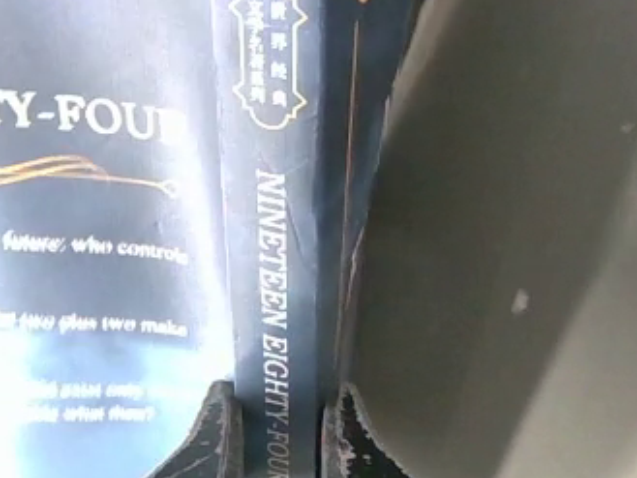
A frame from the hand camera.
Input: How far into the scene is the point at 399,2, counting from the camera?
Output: 11.2 cm.
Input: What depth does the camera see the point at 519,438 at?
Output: 19.6 cm.
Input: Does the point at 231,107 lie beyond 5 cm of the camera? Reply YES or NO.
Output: YES.
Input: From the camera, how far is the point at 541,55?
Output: 19.4 cm.
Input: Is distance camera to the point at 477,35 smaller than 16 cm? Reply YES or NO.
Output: NO.
